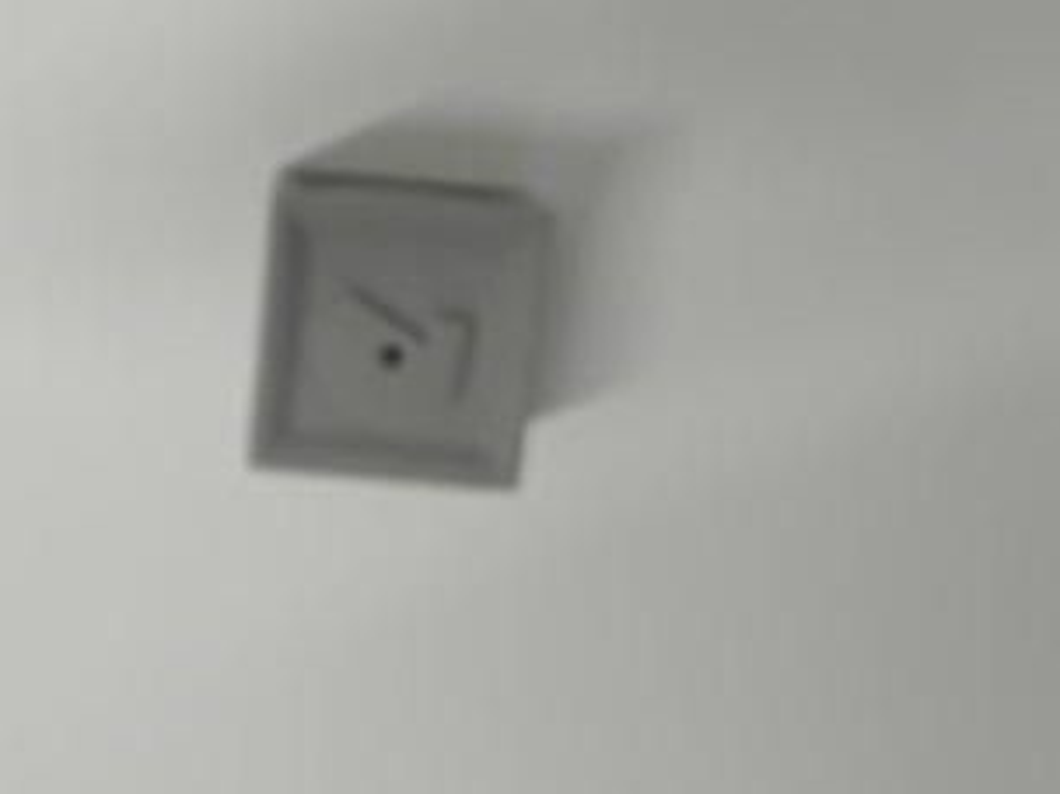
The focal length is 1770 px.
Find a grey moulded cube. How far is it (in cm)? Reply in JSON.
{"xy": [404, 285], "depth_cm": 33.8}
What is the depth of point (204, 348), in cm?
39.2
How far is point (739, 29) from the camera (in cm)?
37.1
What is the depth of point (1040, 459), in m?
0.397
